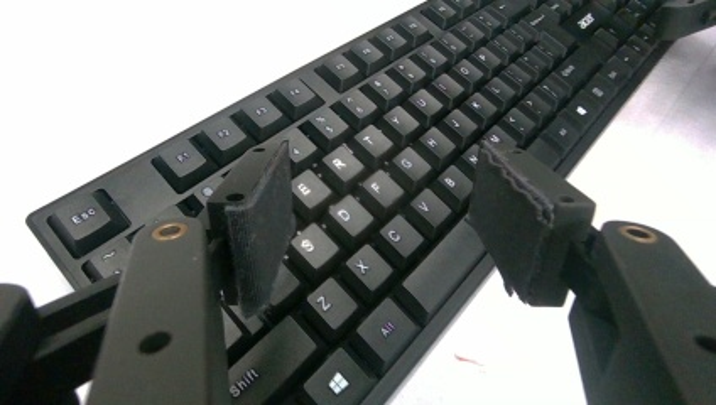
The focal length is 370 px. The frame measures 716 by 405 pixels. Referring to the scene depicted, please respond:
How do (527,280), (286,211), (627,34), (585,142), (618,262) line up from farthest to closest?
(627,34) → (585,142) → (286,211) → (527,280) → (618,262)

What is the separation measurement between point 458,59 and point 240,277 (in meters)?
0.174

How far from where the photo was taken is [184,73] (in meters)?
0.186

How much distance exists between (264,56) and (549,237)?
17.8 cm

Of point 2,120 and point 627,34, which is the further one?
point 627,34

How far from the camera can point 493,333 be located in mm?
151

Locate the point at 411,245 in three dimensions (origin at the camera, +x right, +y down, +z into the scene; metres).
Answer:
(0.020, 0.017, 0.141)

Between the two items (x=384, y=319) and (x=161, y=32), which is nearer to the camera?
(x=384, y=319)

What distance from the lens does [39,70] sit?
170 mm

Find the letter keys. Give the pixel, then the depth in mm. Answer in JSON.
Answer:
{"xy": [382, 189], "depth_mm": 149}

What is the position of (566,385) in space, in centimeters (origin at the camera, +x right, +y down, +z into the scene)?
(8.4, 7.4, 14.6)

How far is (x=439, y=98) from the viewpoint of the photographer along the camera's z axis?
0.603 feet

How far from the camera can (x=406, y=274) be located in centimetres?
14.0

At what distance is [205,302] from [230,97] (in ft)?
0.486

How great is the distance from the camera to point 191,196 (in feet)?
0.439

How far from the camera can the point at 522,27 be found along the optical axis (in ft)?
0.745

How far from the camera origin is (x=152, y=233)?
0.246 ft

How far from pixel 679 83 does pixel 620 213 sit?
0.148 metres
